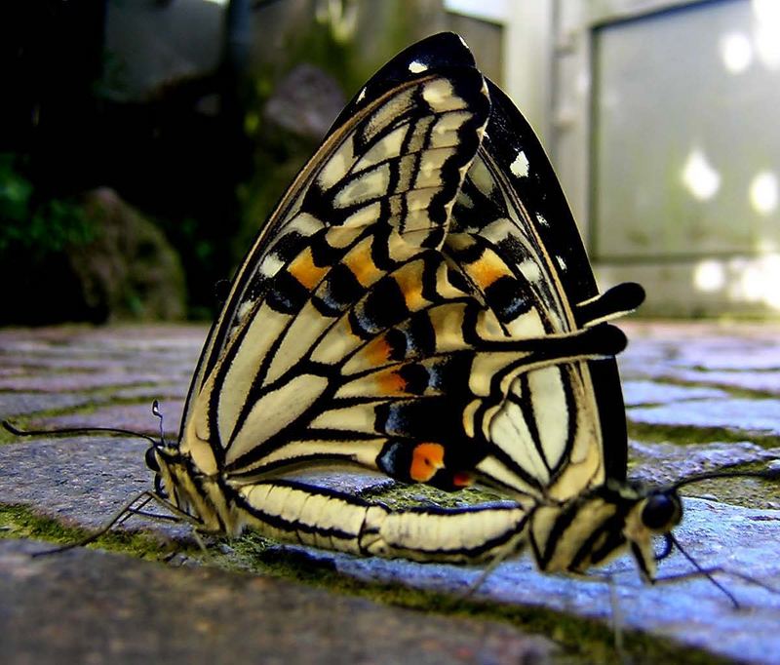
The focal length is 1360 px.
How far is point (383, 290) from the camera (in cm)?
31.5
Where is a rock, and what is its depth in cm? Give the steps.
Pixel: (127, 264)
Endpoints: (87, 193), (158, 318)
Apparent span = √((158 - 87)² + (318 - 193)²) = 144 px
Physical span ≈ 15.0 cm
Depth = focal length × physical span / apparent span = 1360 × 15.0 / 144 = 141.7 cm
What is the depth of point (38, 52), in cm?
126.1
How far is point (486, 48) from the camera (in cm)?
180.7
